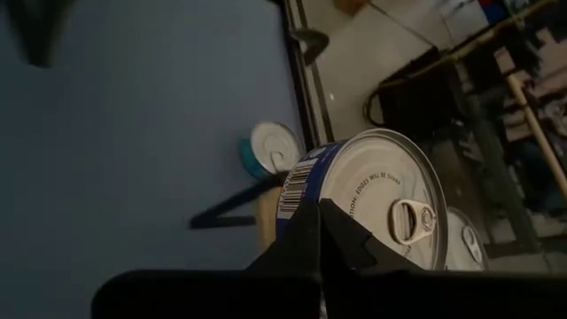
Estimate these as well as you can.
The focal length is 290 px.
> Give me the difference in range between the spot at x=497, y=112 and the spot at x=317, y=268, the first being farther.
Looks like 2.175 m.
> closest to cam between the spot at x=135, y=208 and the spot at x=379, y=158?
It looks like the spot at x=379, y=158 is nearer.
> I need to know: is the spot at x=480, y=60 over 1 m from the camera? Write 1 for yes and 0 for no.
1
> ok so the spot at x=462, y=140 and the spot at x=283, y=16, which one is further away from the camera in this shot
the spot at x=462, y=140
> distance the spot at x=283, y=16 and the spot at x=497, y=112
~2.349 m
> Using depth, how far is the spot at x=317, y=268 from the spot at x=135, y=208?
About 0.286 m.
